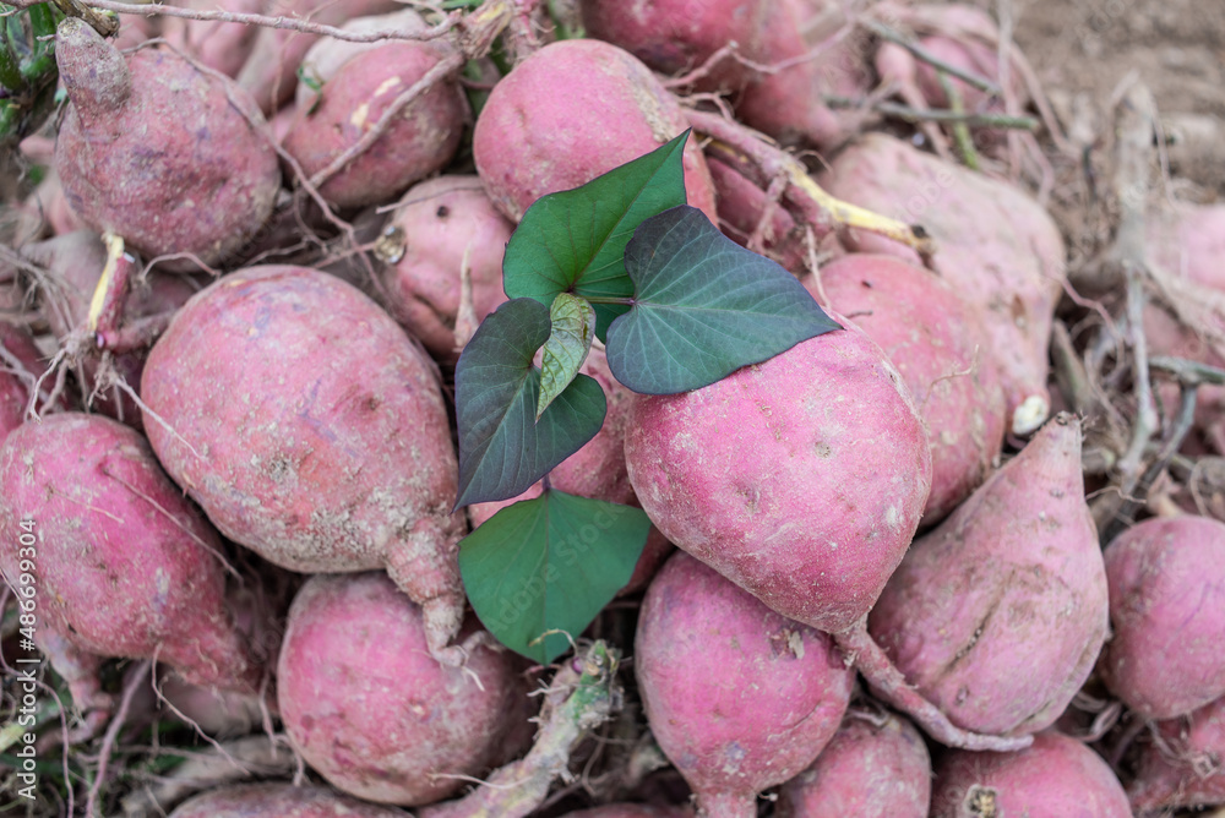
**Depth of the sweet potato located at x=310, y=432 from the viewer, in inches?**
14.6 inches

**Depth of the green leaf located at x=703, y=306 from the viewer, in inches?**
13.3 inches

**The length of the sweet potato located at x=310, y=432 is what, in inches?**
6.0 inches

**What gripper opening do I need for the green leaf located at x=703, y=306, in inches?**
2.6 inches

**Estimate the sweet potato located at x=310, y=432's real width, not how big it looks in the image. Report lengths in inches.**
3.8 inches

